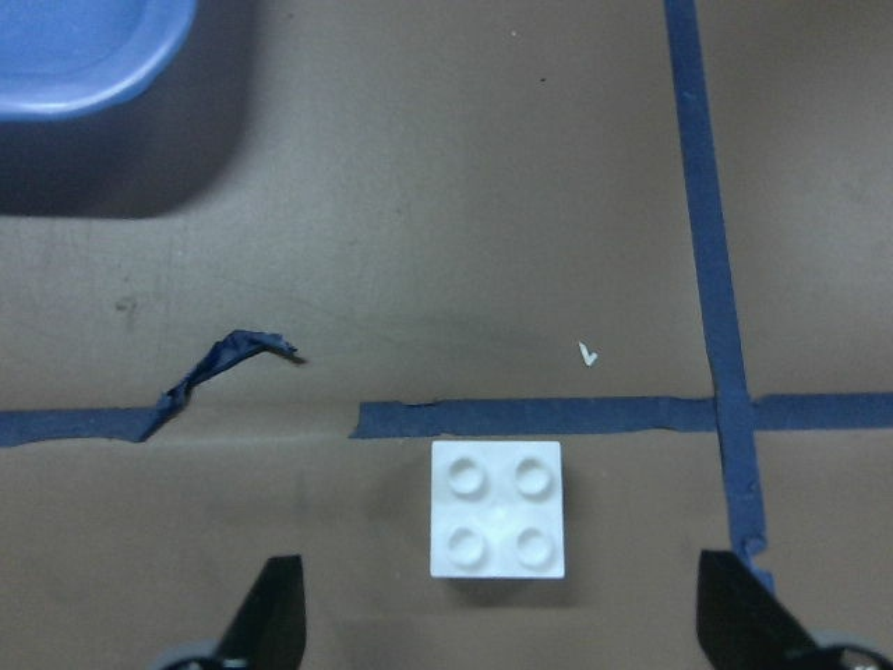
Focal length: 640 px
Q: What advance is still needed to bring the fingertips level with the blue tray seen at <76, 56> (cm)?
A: 5.8 cm
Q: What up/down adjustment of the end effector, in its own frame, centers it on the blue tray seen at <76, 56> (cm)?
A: up 14.3 cm
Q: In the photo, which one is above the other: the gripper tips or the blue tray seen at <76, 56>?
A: the blue tray seen at <76, 56>
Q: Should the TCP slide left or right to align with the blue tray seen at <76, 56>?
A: left
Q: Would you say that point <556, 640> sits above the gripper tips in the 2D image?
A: no
